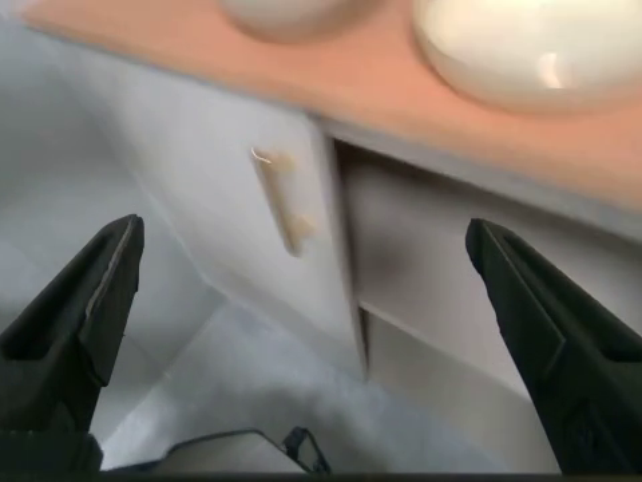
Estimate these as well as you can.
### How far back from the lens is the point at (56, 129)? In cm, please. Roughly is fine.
55

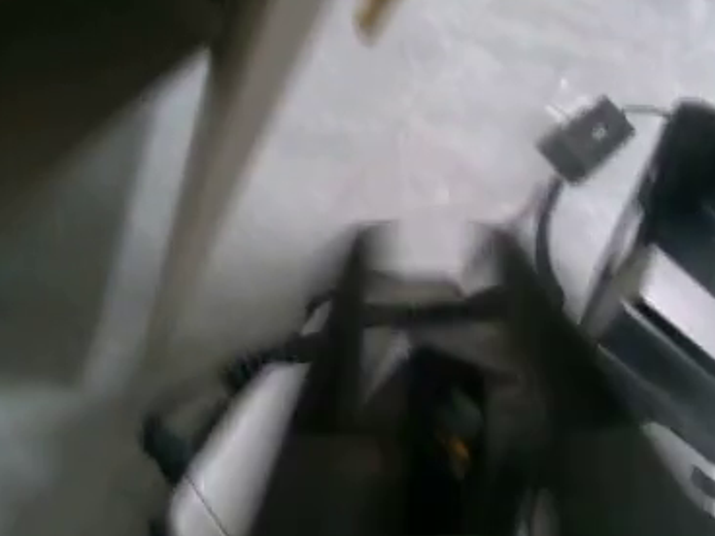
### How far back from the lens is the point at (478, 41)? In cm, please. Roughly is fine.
111

